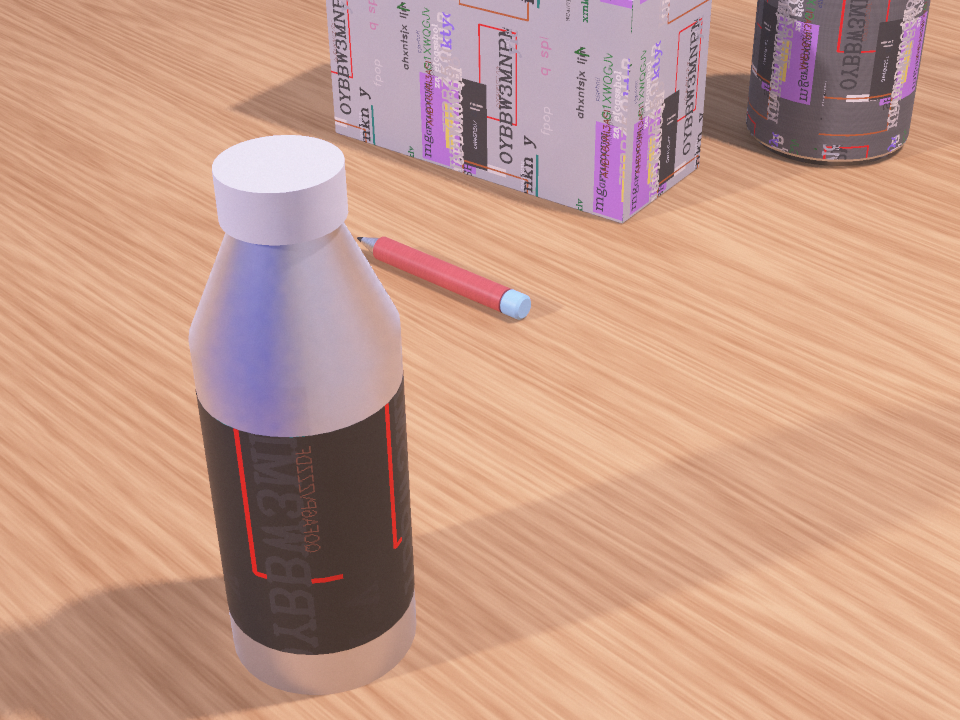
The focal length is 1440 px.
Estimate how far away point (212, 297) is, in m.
0.337
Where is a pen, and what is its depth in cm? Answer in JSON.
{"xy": [449, 276], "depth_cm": 55.4}
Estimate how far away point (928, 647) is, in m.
0.397
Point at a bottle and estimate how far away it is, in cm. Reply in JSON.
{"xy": [304, 425], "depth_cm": 33.7}
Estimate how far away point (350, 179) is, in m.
0.642
